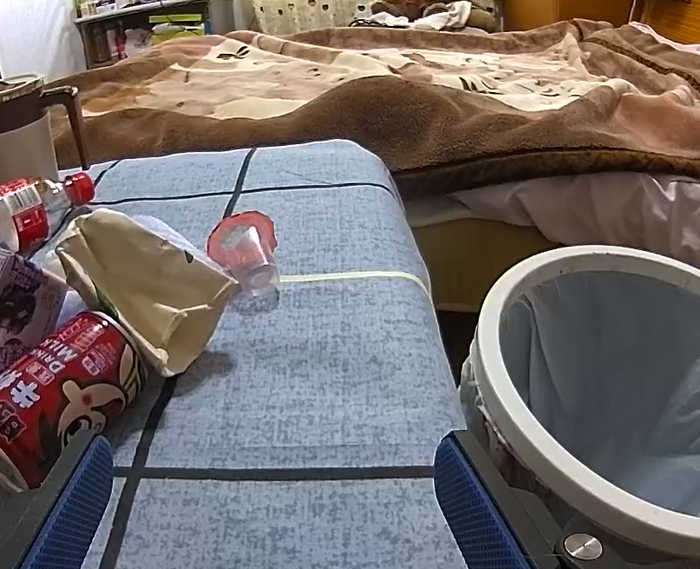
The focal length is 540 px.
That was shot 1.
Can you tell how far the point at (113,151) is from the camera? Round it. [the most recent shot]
Roughly 71 centimetres from the viewpoint.
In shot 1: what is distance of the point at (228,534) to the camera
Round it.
Its depth is about 19 centimetres.
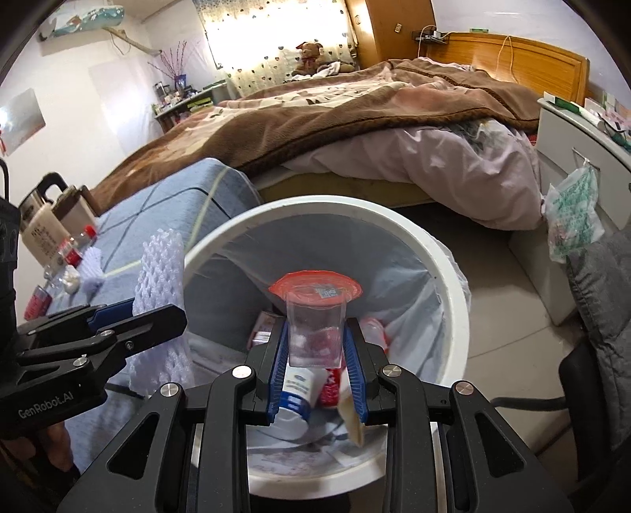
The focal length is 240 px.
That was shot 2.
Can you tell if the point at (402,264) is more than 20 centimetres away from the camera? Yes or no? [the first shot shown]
yes
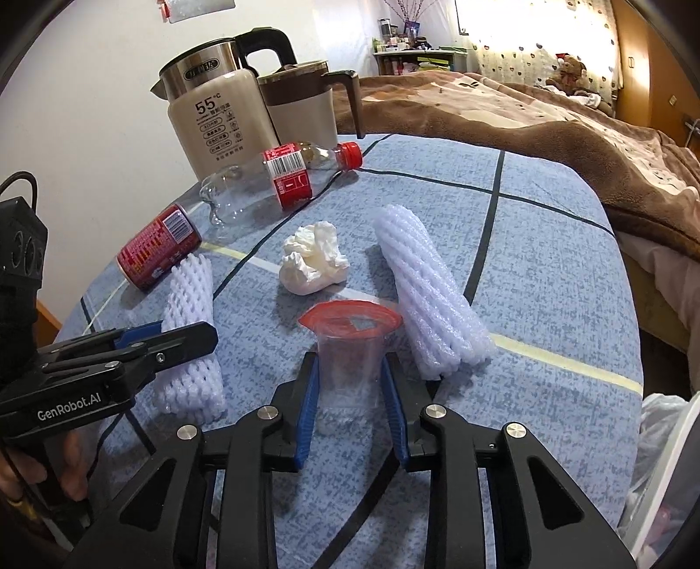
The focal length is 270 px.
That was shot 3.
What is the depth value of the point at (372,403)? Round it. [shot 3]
Approximately 11 centimetres.
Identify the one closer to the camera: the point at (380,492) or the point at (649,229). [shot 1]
The point at (380,492) sits closer.
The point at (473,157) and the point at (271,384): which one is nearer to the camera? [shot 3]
That's the point at (271,384).
